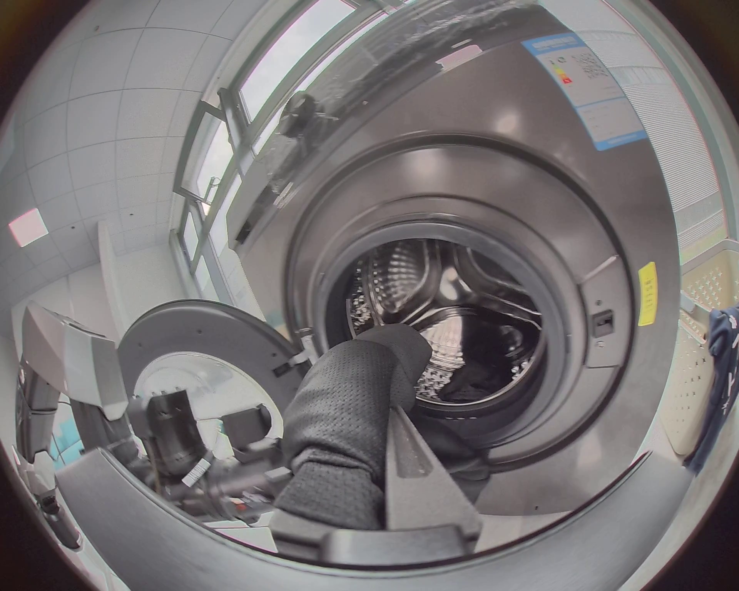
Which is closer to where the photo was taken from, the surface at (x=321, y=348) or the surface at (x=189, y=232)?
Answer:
the surface at (x=321, y=348)
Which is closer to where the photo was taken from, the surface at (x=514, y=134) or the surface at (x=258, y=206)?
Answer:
the surface at (x=514, y=134)
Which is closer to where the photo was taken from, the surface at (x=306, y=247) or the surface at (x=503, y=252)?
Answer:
the surface at (x=503, y=252)
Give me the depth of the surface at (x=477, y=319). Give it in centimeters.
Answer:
approx. 45.7 centimeters
